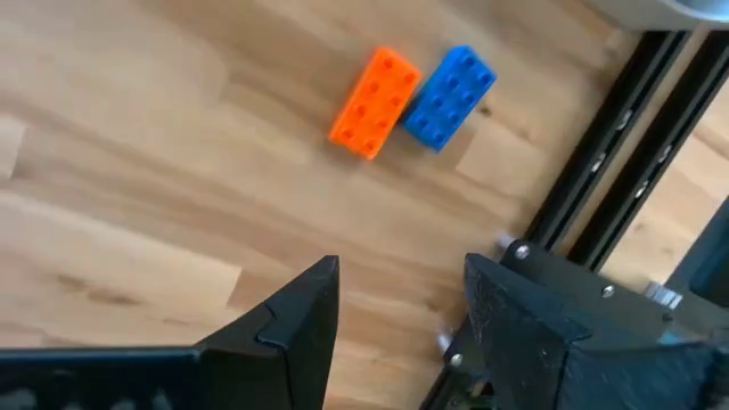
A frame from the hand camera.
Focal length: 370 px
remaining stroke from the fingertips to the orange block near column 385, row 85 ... 5.7 in
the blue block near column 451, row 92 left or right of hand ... Right
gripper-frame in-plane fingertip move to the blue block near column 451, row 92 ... 1.6 in to the right; 1.6 in up
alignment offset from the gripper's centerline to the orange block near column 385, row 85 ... 0.1 in to the left; 1.8 in up
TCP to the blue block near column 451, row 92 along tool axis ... 6.1 in
